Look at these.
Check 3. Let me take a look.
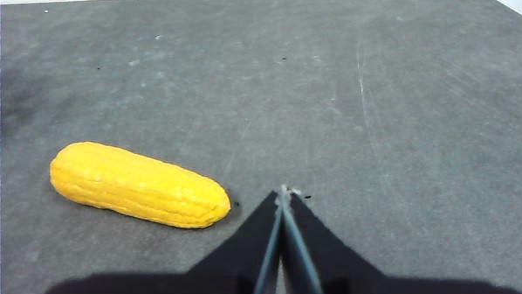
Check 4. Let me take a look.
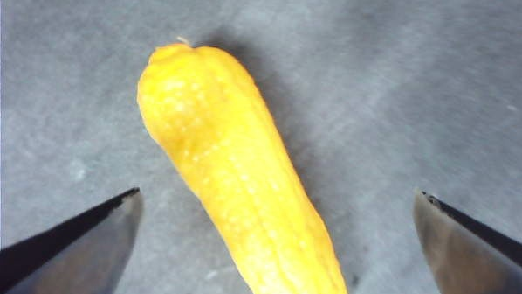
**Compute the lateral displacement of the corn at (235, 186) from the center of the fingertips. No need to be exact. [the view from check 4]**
19 millimeters left

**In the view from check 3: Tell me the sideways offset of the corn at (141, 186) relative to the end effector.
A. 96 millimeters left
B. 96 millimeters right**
A

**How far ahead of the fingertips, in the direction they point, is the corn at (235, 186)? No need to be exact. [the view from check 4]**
11 millimeters

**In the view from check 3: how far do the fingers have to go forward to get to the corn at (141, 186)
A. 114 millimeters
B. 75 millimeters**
A

